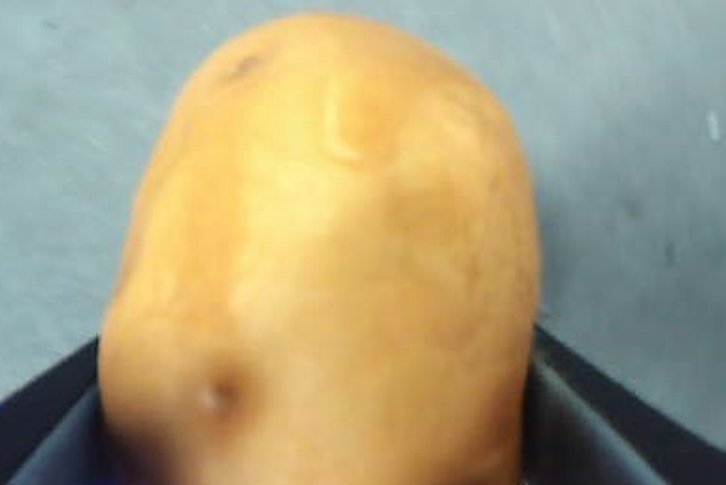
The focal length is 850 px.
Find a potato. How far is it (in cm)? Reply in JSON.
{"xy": [329, 314], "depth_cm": 8.9}
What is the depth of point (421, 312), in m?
0.092
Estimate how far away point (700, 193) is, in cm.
37.7
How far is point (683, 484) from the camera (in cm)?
8.6
